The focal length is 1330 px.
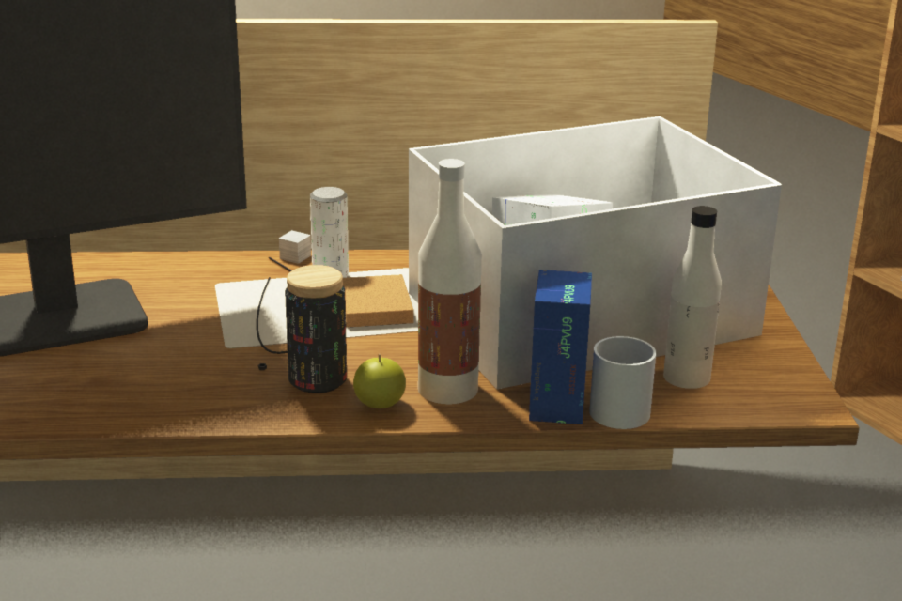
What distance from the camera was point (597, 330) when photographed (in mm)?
1698

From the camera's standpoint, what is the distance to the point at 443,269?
1.561 m

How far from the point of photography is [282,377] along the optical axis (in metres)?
1.693

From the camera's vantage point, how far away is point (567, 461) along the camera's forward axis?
2.665 meters

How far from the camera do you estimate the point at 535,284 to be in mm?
1630

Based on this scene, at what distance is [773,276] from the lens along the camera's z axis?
11.584 ft

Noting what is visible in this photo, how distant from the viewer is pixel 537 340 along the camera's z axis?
1558 millimetres

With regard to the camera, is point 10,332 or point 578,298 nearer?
point 578,298

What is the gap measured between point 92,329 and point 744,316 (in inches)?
34.52

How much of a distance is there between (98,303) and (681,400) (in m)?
0.813

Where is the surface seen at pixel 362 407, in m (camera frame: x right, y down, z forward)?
(-0.109, 0.131, 1.631)

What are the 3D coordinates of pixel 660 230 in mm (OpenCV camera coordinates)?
(263, -88, 1673)

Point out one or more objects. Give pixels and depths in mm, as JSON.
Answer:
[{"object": "mug", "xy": [622, 383], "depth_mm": 1567}, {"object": "bottle", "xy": [694, 306], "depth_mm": 1635}]

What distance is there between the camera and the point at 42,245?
5.861 ft

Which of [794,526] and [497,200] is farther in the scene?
[794,526]

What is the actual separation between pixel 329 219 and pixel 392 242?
542mm

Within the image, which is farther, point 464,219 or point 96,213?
point 96,213

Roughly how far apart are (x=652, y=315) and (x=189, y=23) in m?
0.713
